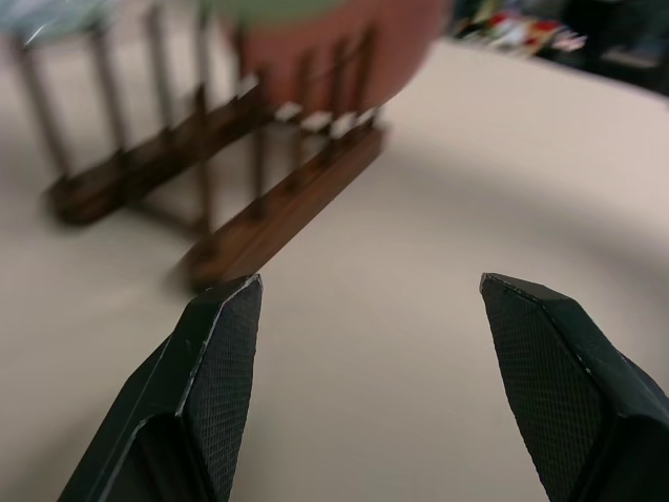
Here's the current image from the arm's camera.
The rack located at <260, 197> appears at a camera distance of 22.1cm.
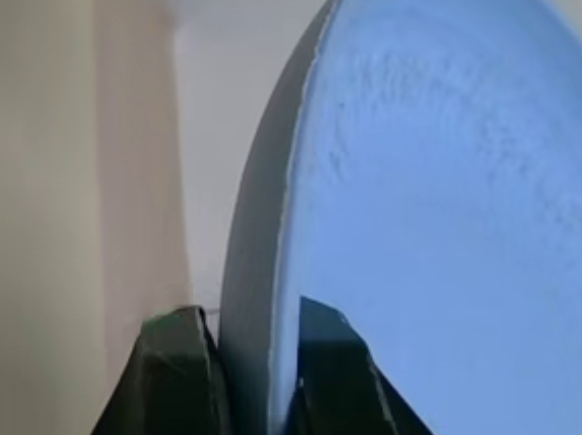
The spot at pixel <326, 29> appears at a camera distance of 10.0cm.
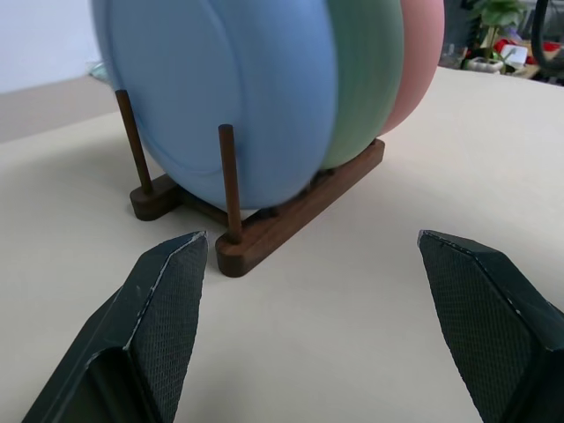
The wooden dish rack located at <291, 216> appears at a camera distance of 25.7cm.
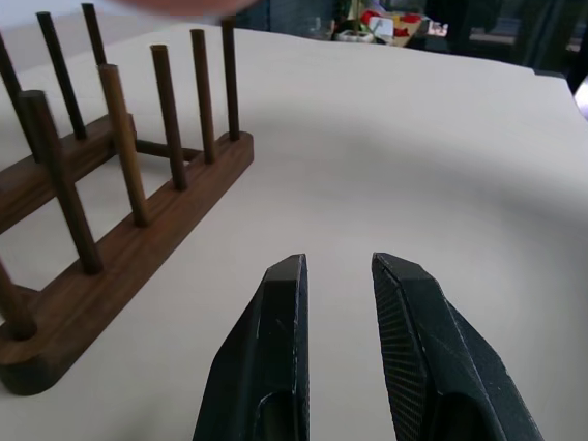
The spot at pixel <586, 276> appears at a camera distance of 21.5cm.
